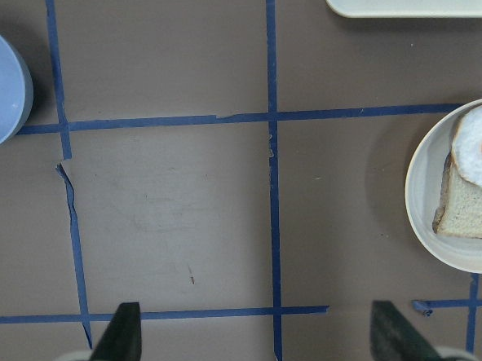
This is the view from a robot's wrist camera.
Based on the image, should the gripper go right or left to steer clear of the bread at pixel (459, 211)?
Left.
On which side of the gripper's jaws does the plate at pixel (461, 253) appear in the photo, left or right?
Right.
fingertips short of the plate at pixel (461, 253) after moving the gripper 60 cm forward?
No.
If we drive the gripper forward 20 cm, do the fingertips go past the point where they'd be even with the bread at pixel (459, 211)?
No.
